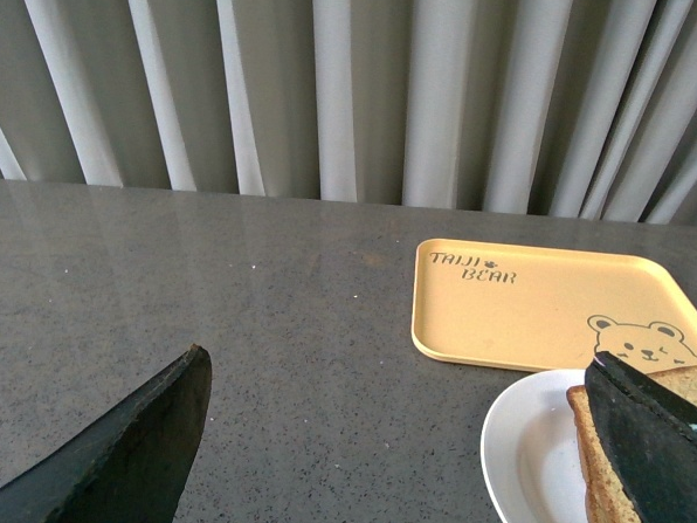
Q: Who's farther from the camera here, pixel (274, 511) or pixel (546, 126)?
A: Pixel (546, 126), it's more distant.
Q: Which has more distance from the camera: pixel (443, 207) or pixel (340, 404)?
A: That would be pixel (443, 207).
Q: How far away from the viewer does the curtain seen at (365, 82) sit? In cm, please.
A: Roughly 64.2 cm from the viewpoint.
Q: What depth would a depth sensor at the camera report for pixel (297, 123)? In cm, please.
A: Roughly 70.0 cm from the viewpoint.
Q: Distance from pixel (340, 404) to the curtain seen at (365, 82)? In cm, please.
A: ~44.3 cm
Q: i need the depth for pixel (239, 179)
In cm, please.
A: Looks like 74.5 cm.
